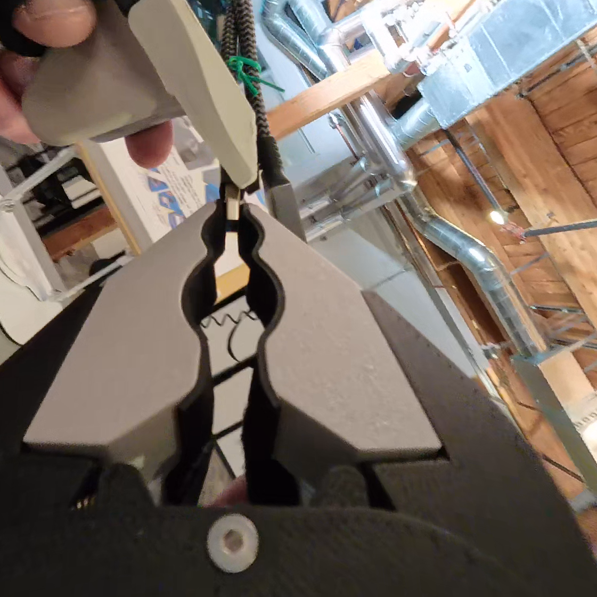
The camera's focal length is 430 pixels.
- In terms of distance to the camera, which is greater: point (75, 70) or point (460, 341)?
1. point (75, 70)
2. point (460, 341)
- 2.
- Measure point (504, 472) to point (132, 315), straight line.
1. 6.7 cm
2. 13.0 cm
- 1.
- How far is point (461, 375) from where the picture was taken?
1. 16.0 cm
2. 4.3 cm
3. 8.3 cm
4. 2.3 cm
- 3.
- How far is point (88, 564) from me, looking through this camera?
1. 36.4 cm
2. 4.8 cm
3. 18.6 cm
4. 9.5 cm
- 2.
